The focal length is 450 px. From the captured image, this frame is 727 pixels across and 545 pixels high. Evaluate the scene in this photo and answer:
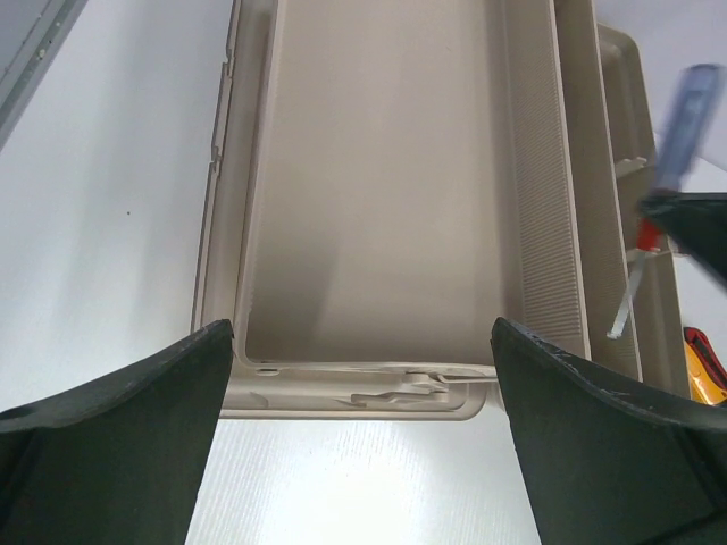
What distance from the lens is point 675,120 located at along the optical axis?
25.2cm

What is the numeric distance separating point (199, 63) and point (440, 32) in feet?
0.846

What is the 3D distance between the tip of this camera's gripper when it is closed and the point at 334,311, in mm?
75

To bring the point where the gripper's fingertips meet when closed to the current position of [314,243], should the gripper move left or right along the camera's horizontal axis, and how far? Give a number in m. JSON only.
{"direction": "left", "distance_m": 0.025}

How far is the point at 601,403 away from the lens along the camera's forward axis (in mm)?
80

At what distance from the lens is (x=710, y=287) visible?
0.629 m

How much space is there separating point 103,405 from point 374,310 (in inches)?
6.26

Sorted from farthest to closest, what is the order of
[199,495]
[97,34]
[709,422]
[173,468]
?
1. [97,34]
2. [199,495]
3. [173,468]
4. [709,422]

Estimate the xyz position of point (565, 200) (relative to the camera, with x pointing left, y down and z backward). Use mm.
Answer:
(-109, -42, -243)

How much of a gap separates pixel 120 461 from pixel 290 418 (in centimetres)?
21.4

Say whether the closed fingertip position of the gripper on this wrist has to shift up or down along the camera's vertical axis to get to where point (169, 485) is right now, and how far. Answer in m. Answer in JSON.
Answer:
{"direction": "down", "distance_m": 0.031}

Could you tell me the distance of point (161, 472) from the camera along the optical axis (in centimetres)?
9.9

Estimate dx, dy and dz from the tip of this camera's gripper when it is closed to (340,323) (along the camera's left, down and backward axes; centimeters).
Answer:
(1.2, 0.6, -7.3)

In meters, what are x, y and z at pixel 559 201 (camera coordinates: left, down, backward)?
(-0.107, -0.042, -0.247)

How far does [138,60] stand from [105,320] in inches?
9.52

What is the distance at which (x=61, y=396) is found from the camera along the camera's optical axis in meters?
0.086

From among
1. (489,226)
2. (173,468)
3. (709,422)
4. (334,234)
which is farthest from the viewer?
(489,226)

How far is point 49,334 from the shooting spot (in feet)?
1.099

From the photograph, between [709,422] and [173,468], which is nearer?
[709,422]

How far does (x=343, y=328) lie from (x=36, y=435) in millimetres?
165

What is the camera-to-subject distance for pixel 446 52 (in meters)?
0.286

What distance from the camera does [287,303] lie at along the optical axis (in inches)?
8.47

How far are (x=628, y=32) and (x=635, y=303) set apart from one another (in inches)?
13.03

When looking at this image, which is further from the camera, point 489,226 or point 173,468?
point 489,226

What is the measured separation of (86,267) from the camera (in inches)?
13.95

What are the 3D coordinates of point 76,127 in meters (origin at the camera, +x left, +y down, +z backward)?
(0.248, -0.127, -0.375)

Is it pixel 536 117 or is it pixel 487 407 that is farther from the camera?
pixel 487 407
